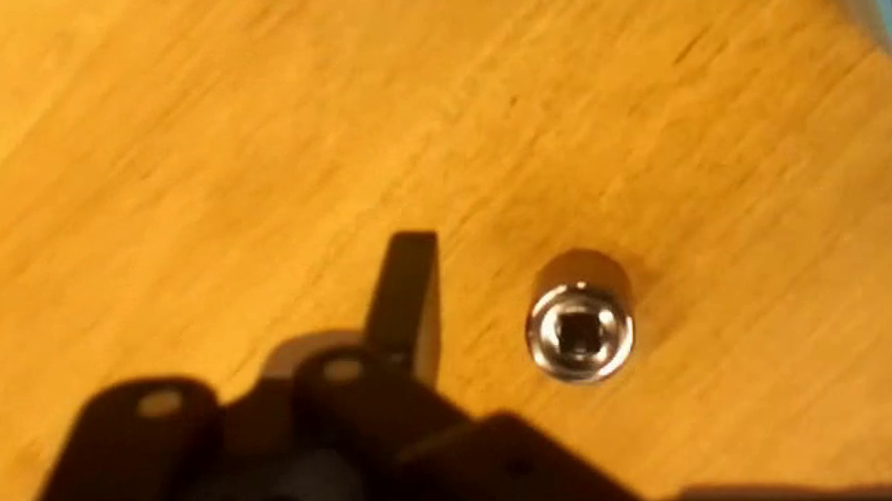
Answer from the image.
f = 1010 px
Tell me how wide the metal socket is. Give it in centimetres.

Roughly 2.6 centimetres

